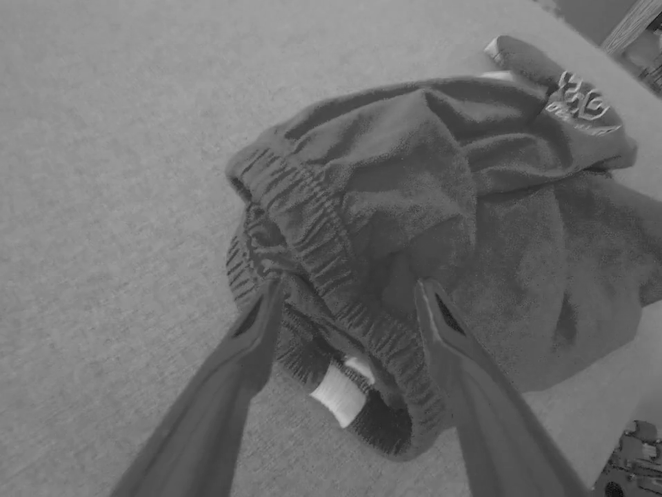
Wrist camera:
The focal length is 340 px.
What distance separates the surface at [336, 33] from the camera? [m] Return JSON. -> {"value_m": 0.219}
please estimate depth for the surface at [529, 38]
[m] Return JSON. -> {"value_m": 0.253}
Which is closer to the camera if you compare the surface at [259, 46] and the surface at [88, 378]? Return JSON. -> {"value": "surface at [88, 378]"}
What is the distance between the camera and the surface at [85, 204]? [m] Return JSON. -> {"value_m": 0.146}
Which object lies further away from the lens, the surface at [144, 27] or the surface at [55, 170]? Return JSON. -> {"value": "surface at [144, 27]"}
